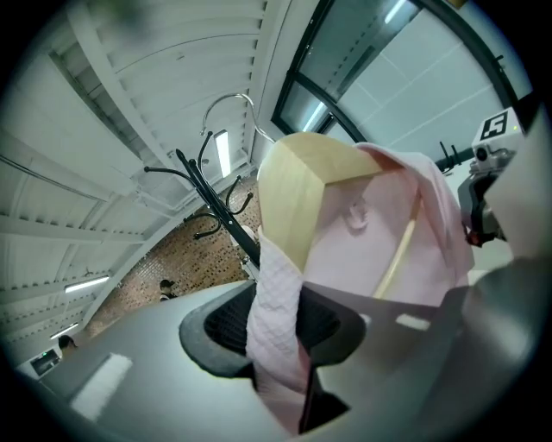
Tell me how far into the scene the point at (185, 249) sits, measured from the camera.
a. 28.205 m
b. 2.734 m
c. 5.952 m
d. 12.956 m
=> b
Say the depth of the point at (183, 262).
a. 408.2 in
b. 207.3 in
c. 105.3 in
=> c
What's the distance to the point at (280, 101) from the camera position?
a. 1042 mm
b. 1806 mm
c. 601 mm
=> b
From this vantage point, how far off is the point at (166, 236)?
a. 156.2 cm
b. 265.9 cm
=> b
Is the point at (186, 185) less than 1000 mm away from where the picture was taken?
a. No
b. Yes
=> a
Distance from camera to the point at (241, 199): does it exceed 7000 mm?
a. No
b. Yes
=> a
